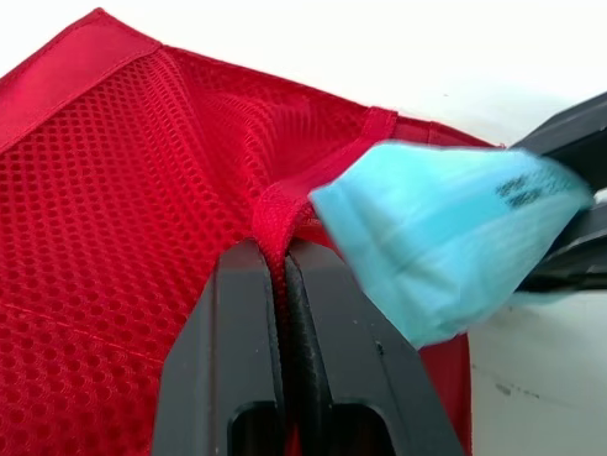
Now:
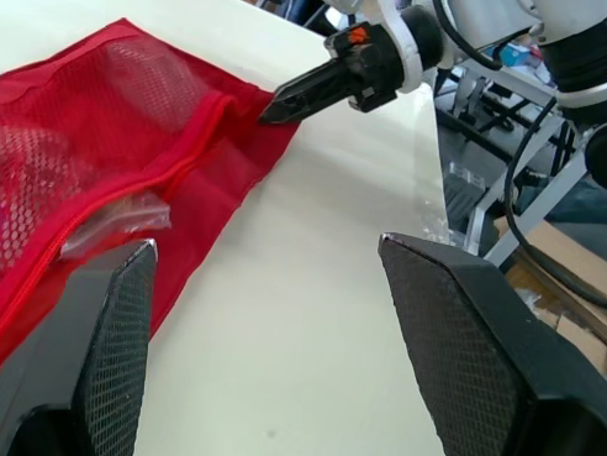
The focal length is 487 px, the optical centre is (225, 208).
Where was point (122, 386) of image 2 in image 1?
on the gripper
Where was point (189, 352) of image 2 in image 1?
out of view
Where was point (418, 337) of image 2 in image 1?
on the gripper
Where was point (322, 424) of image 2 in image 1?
out of view
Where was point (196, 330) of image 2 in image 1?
out of view
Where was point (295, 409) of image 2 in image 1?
out of view
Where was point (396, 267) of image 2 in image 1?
on the gripper
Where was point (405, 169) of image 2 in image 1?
out of view
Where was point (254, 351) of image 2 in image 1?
out of view
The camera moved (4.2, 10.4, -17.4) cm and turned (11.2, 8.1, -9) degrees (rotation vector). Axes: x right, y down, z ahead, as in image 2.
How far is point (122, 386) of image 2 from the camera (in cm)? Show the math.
In image 1: it moves with the camera, so can't triangulate
Depth by eye ≈ 7.5 cm
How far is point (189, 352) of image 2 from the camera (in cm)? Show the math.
In image 1: out of view, so can't triangulate
Depth by eye ≈ 20.3 cm
